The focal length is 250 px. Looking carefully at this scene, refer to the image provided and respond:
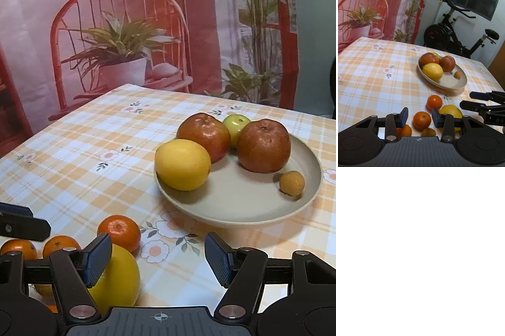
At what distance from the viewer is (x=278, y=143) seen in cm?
26.3

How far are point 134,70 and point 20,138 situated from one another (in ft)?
1.316

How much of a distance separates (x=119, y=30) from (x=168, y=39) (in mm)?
152

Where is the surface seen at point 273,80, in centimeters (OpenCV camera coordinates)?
(42.1, -35.1, 90.5)

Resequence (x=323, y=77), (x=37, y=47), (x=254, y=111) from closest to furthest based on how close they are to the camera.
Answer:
(x=254, y=111) → (x=37, y=47) → (x=323, y=77)

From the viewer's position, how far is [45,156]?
414 mm

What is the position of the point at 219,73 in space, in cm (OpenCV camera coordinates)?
(18.0, -32.8, 83.0)

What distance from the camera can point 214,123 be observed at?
0.297 meters

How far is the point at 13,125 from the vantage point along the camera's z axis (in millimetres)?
646

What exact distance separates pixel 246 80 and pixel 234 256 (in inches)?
35.18

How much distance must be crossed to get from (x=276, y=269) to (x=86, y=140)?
406 mm

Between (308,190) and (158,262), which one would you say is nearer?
(158,262)

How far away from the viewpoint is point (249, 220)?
0.240 meters

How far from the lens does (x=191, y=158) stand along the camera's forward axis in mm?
260

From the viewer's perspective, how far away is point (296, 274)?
71 millimetres

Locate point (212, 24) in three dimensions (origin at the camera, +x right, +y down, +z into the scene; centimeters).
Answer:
(14.7, -46.5, 72.5)

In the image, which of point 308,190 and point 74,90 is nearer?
point 308,190

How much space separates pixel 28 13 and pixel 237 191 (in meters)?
0.669

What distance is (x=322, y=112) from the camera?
140.7cm

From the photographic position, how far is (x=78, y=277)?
0.238 feet

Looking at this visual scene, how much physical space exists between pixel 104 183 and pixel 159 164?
0.096 m

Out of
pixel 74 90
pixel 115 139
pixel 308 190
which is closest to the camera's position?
pixel 308 190
